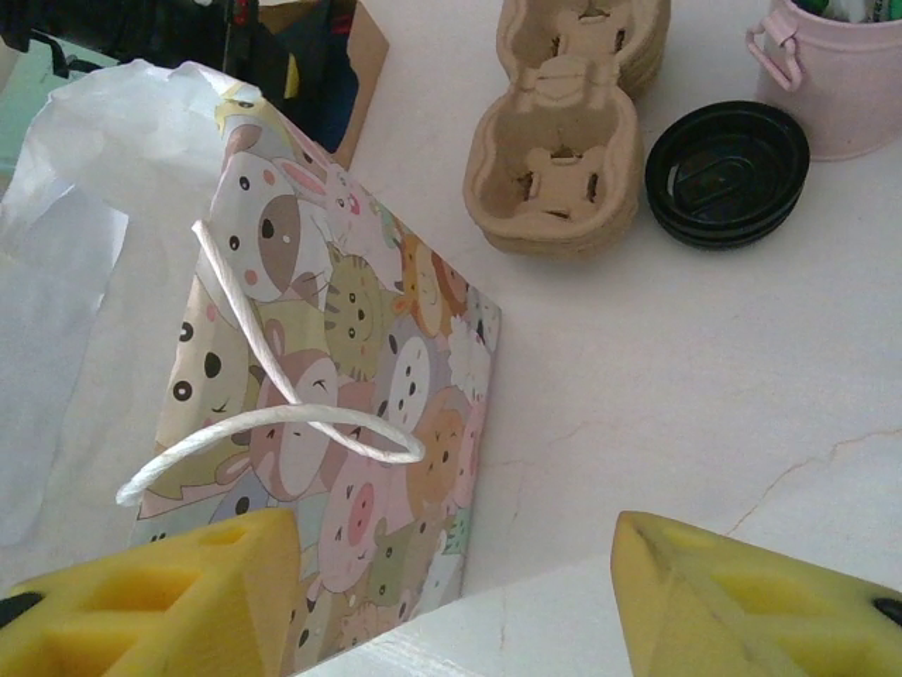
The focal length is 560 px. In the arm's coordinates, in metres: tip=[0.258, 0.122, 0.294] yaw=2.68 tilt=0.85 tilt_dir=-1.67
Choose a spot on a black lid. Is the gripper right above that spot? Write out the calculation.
Black lid: at (727, 169)
Going straight down, the gripper lands at: (624, 521)
Offset right in the image ≈ 0.087 m
Offset up in the image ≈ 0.212 m
Image right, in the arm's axes = (cos(yaw), sin(yaw)) = (cos(2.68), sin(2.68)) = (-0.895, 0.445)
Image up, in the arm's axes = (-sin(yaw), cos(yaw)) = (-0.445, -0.895)
Move = offset right * image right + offset up * image up = 0.087 * (-0.895, 0.445) + 0.212 * (-0.445, -0.895) = (-0.172, -0.151) m
Goal = tip + move = (0.258, 0.122) + (-0.172, -0.151) = (0.086, -0.029) m
Distance to move = sqrt((-0.172)^2 + (-0.151)^2) = 0.229 m
Lined up (within 0.02 m)? 0.229 >= 0.02, so no
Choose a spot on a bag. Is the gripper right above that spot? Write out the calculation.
Bag: at (371, 327)
Going straight down, the gripper lands at: (624, 521)
Offset right in the image ≈ -0.080 m
Offset up in the image ≈ 0.080 m
Image right, in the arm's axes = (cos(yaw), sin(yaw)) = (cos(2.68), sin(2.68)) = (-0.895, 0.445)
Image up, in the arm's axes = (-sin(yaw), cos(yaw)) = (-0.445, -0.895)
Move = offset right * image right + offset up * image up = -0.080 * (-0.895, 0.445) + 0.080 * (-0.445, -0.895) = (0.036, -0.107) m
Goal = tip + move = (0.258, 0.122) + (0.036, -0.107) = (0.294, 0.015) m
Distance to move = sqrt(0.036^2 + (-0.107)^2) = 0.113 m
Lined up (within 0.02 m)? 0.113 >= 0.02, so no
